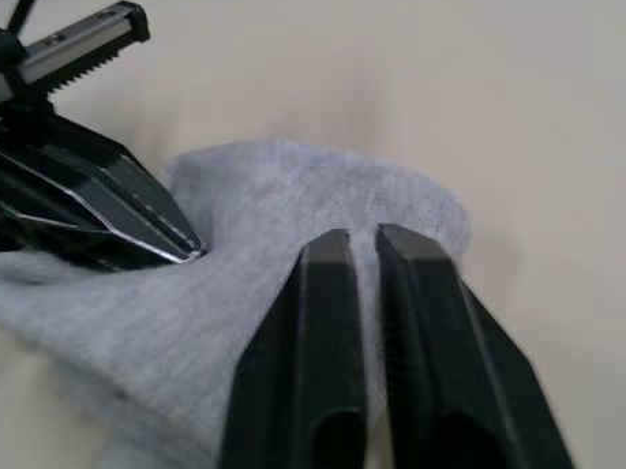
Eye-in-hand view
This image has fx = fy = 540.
In the comparison between the surface at 213,205 and the surface at 92,366, the closer to the camera is the surface at 92,366.
The difference in camera distance, the surface at 79,34 minus the surface at 108,468, is 6 cm.
The distance between the lens and the surface at 56,62 is 16 cm.
The camera sees the surface at 456,217 at a depth of 12 cm.
